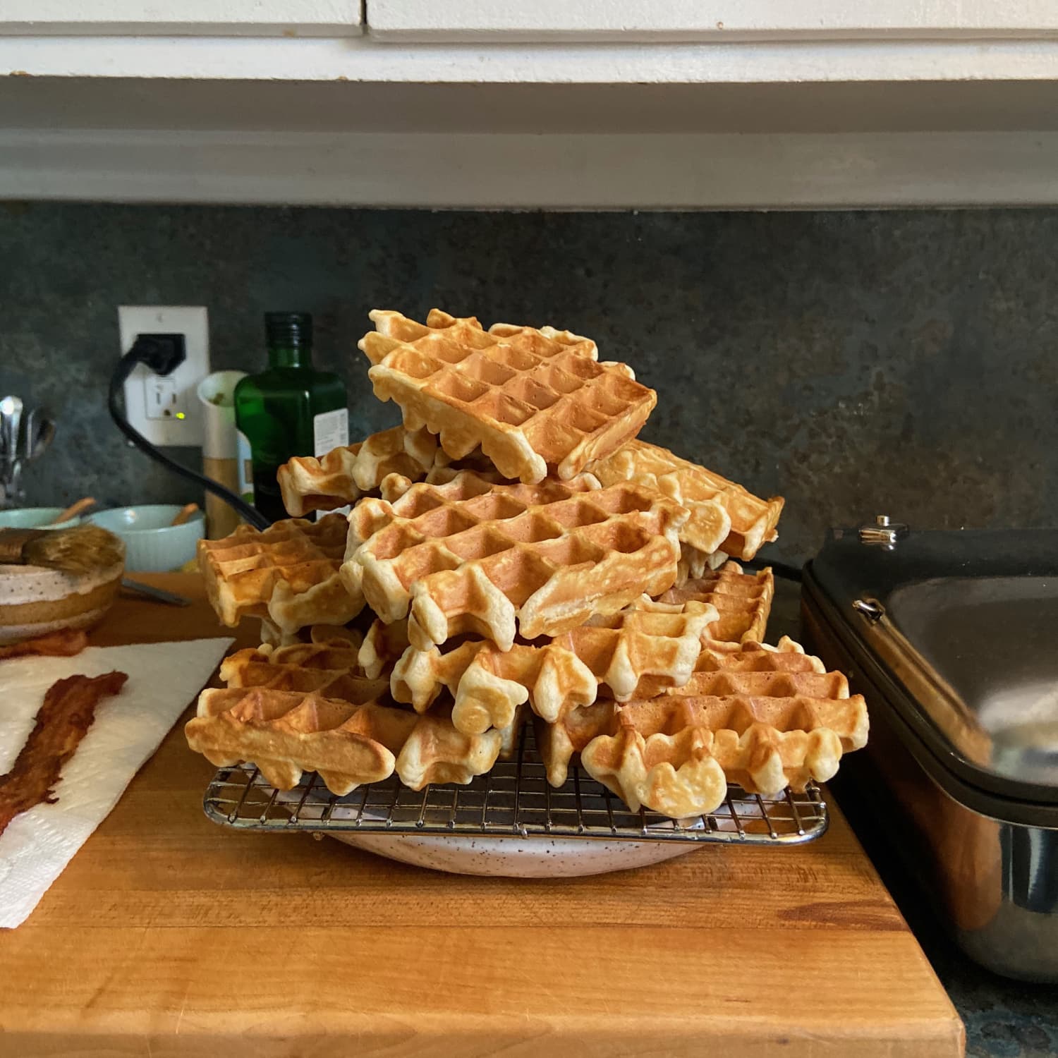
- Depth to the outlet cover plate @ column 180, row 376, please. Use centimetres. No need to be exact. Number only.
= 99
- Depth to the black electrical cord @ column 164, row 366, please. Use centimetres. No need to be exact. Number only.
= 98
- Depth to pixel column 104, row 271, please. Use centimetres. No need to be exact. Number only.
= 97
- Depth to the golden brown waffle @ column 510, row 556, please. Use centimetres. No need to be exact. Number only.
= 59
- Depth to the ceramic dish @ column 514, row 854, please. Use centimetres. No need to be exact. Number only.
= 59
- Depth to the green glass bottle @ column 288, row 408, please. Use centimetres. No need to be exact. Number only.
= 92
